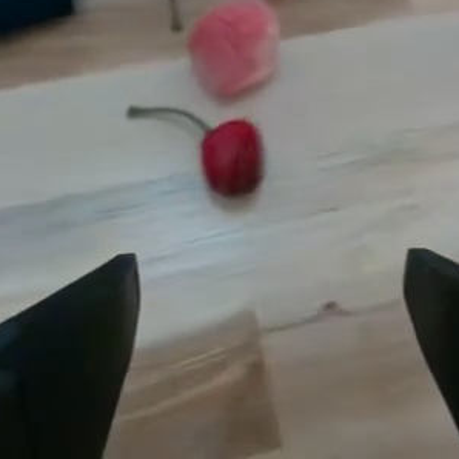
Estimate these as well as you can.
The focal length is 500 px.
Q: Which of the pink berry or the small red cherry at pixel (230,142) sits with a smaller gap to the image's upper border?
[1] the pink berry [2] the small red cherry
A: 1
Q: Treated as a south-up map, would the small red cherry at pixel (230,142) lie to the south of the pink berry?
[1] yes [2] no
A: 2
